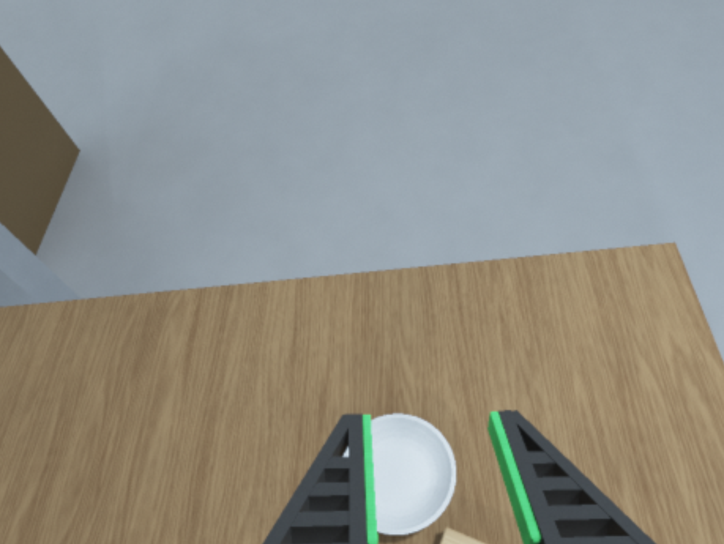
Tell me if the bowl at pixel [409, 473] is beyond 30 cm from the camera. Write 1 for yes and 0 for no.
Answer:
1
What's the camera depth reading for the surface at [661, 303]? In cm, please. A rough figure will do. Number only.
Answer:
46
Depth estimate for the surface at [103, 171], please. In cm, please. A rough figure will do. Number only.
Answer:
213
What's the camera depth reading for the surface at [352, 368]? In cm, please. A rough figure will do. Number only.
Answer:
47
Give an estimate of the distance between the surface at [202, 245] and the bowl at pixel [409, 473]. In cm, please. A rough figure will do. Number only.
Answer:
153
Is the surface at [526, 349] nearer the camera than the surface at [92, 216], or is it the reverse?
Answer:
surface at [526, 349]
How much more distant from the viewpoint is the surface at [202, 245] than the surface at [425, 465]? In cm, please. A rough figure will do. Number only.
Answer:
141
